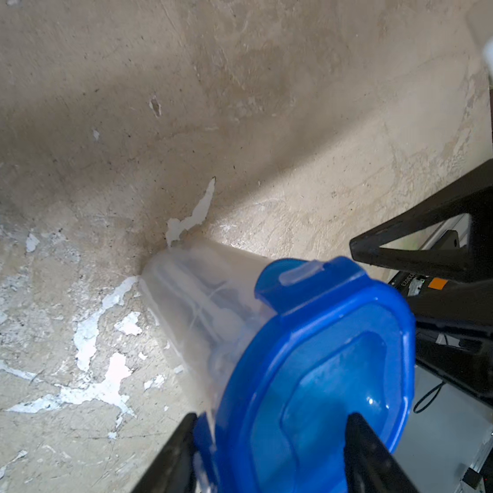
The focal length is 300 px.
* **fingertip-to-blue lid distance (cm):** 3.0
